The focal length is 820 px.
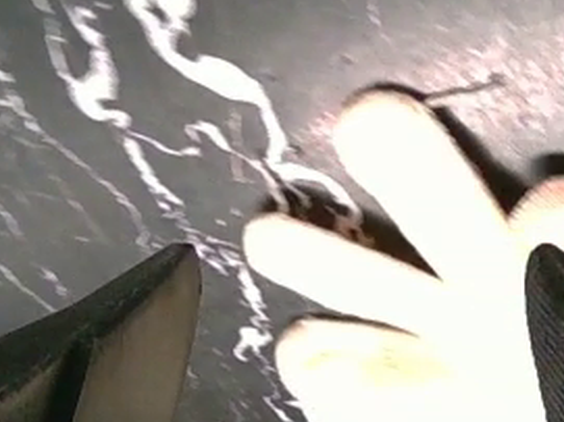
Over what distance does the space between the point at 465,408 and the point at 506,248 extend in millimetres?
69

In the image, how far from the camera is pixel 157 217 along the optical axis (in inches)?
10.66

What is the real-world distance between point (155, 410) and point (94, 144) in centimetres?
15.2

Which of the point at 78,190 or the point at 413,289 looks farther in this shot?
the point at 78,190

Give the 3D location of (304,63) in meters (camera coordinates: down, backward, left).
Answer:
(-0.038, -0.207, -0.006)

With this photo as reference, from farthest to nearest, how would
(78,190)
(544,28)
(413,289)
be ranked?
1. (78,190)
2. (413,289)
3. (544,28)

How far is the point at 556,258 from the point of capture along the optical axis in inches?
5.06

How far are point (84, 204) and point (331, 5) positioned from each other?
127 millimetres

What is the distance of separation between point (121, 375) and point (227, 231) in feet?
0.511

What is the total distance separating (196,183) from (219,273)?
0.037 meters

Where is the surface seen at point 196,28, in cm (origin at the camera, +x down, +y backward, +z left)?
(-4.8, -21.5, 2.2)

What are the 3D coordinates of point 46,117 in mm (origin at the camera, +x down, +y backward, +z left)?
(-30, -263, 73)

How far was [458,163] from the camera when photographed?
0.198 m

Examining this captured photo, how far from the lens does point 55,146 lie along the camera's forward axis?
27.0cm

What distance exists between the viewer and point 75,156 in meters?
0.269

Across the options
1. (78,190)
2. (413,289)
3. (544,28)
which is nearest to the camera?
(544,28)

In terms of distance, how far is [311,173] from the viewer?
0.753 feet

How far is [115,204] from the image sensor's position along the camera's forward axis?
27.5 cm

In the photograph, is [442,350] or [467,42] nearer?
[467,42]

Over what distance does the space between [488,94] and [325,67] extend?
42mm

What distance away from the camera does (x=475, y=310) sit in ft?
0.723

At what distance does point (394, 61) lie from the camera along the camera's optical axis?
7.67 inches

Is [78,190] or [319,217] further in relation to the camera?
[78,190]
